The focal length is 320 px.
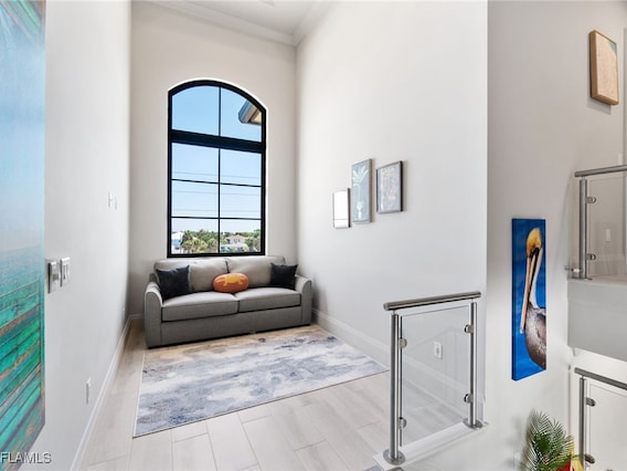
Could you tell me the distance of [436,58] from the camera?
100 inches

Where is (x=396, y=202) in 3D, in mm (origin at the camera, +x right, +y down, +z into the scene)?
(790, -306, 2946)

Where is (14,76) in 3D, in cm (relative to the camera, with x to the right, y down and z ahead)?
(-86, -46, 96)

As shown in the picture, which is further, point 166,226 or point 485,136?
point 166,226

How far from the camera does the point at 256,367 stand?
3052mm

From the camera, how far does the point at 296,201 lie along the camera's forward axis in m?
5.25

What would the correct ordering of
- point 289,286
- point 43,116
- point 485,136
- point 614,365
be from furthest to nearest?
point 289,286 → point 614,365 → point 485,136 → point 43,116

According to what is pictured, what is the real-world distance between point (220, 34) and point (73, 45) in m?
3.75

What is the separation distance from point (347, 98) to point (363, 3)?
3.23 feet

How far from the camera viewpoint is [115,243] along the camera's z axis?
10.5 ft

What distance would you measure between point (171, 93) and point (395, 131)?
349 centimetres

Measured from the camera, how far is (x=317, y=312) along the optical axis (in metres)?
4.43

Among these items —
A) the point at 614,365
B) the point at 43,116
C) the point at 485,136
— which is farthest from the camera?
the point at 614,365

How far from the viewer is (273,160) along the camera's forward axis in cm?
519

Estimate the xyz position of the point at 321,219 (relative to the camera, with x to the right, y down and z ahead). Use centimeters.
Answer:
(13, -22, 442)

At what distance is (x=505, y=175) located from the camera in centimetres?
217

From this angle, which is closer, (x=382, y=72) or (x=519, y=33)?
(x=519, y=33)

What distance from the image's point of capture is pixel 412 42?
2.80 meters

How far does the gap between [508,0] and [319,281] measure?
347 cm

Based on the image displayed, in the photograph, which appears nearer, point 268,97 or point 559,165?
point 559,165

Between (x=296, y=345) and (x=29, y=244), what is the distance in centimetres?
292

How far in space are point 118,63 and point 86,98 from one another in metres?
1.59

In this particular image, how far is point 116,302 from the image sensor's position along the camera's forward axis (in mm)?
3228
